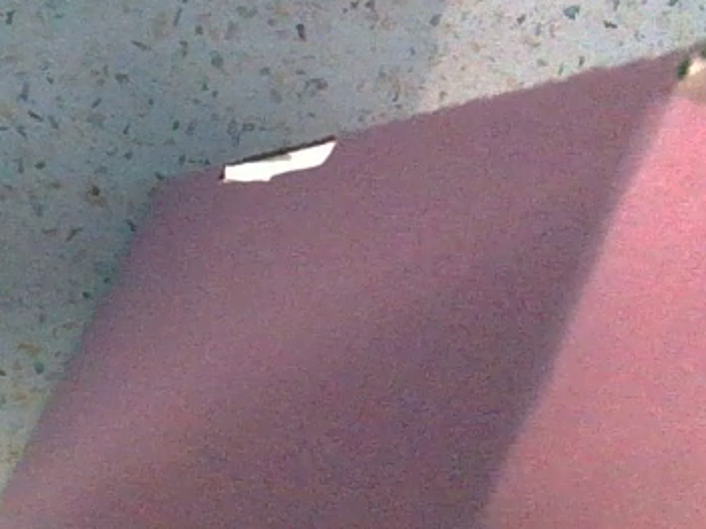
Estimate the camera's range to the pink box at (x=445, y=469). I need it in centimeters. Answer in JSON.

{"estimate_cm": 4.7}

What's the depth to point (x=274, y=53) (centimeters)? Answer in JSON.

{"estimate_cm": 17.0}

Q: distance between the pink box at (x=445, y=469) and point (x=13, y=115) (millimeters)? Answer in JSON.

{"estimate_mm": 130}

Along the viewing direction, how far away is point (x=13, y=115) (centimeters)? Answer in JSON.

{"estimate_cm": 14.7}

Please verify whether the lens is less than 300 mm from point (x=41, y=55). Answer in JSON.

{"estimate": true}

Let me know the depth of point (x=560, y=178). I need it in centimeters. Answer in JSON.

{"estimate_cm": 5.2}

